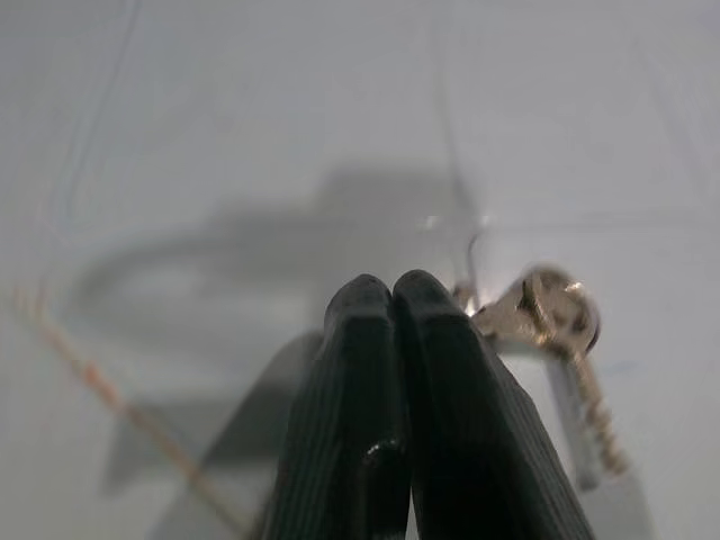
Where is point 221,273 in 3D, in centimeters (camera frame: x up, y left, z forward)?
(-0.3, 3.7, 12.3)

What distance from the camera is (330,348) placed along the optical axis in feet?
0.23

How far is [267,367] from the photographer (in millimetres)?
112

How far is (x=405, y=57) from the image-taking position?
174 mm

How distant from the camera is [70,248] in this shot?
0.411ft

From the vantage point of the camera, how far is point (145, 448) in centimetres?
10.2

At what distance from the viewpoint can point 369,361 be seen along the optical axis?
65mm

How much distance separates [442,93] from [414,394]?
0.13m

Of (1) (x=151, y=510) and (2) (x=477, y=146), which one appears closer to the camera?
(1) (x=151, y=510)

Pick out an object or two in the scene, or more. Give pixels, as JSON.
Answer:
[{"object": "keys", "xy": [550, 325]}]

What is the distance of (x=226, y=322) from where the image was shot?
0.12 m

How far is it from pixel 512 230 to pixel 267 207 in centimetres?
7.3

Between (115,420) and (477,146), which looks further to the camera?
(477,146)

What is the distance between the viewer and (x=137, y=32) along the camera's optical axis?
0.559 feet

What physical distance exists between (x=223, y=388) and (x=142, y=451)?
0.071ft

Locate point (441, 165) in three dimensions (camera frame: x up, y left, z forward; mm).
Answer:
(32, -27, 149)

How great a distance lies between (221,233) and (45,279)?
4.6 cm
